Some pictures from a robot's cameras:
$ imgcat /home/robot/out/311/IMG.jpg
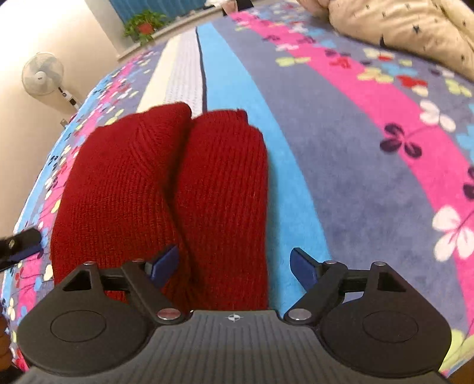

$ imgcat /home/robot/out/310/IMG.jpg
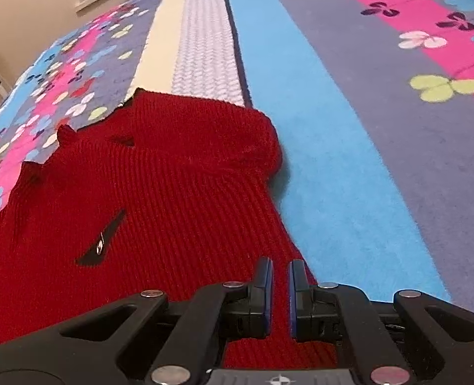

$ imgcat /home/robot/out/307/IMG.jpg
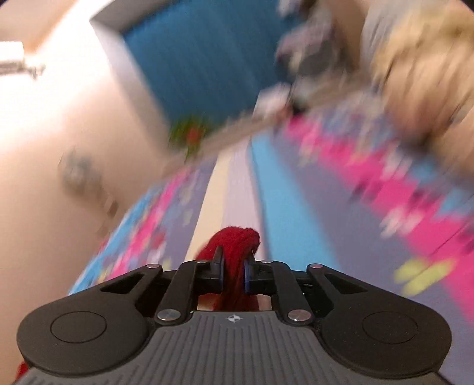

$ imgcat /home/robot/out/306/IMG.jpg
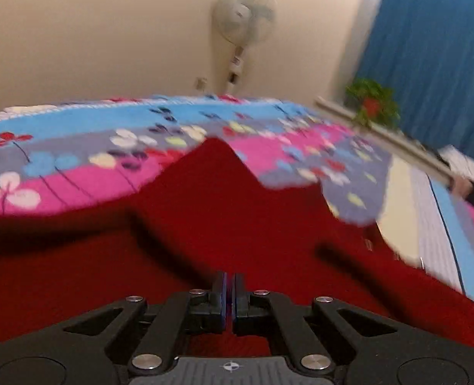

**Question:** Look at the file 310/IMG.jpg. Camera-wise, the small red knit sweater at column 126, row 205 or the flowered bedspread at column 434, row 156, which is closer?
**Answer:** the flowered bedspread

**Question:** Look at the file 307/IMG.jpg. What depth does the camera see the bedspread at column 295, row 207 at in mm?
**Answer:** 489 millimeters

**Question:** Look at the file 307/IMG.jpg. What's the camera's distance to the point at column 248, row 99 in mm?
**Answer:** 2163 millimeters

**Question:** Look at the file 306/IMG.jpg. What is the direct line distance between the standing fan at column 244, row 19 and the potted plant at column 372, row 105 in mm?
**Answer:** 1032 millimeters

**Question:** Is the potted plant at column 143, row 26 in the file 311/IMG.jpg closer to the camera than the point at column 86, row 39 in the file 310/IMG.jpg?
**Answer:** nope

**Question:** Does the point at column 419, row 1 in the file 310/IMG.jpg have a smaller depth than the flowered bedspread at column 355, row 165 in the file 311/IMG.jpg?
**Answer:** nope

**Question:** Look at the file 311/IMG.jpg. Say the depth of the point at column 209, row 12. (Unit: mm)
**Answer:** 1408 millimeters

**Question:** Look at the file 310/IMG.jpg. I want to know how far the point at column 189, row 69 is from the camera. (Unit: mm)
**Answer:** 568 millimeters

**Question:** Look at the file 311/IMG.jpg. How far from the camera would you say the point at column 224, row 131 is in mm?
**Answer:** 198 millimeters

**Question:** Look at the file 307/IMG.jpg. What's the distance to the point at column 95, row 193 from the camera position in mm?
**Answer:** 1759 millimeters

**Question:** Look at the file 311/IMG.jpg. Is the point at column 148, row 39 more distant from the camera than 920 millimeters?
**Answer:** yep

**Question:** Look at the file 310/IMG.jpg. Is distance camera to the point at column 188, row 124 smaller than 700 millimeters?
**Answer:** yep

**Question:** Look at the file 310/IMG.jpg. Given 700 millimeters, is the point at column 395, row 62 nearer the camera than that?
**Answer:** yep

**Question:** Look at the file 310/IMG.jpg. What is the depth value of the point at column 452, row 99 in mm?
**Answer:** 311 millimeters

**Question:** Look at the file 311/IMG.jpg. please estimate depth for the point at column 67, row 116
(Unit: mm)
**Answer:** 1694 millimeters

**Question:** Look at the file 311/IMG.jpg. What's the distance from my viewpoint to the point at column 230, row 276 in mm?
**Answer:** 138 millimeters

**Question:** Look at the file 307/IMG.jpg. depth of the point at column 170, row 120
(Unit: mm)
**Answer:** 2311 millimeters

